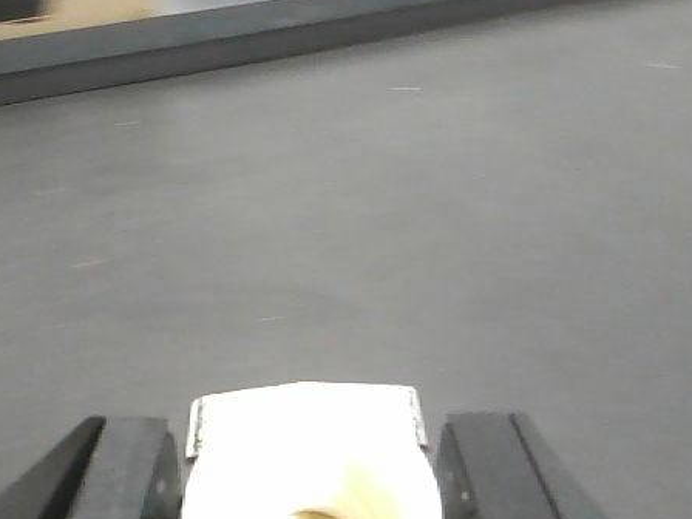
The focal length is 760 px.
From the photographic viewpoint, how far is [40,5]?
29.77 inches

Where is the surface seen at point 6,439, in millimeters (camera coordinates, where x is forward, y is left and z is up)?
(527, 238, -127)

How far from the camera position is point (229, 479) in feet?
0.362

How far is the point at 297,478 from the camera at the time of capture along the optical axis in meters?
0.114

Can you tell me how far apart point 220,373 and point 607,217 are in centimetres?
38.8

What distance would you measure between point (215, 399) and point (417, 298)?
1.702ft

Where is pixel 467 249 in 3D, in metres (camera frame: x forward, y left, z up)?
(0.685, -0.107, 0.009)

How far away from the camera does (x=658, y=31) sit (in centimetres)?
98.6

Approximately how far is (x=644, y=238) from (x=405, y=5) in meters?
0.448

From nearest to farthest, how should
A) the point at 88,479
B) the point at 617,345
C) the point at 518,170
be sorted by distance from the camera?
the point at 88,479 < the point at 617,345 < the point at 518,170

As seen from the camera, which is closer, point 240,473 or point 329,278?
point 240,473

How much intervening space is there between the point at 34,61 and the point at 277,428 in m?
0.778

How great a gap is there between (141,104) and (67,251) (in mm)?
239

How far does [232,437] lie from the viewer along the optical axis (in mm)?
118

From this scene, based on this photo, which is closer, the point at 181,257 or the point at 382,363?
the point at 382,363

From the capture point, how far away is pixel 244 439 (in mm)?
118

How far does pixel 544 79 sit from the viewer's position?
895 millimetres

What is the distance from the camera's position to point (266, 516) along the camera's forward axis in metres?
0.109

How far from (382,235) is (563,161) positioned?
0.219 meters

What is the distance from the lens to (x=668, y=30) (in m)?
0.990

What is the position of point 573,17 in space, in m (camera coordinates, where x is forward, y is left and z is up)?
(1.012, -0.294, 0.314)

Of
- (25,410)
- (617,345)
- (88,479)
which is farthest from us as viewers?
(617,345)

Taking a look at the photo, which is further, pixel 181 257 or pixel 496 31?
pixel 496 31
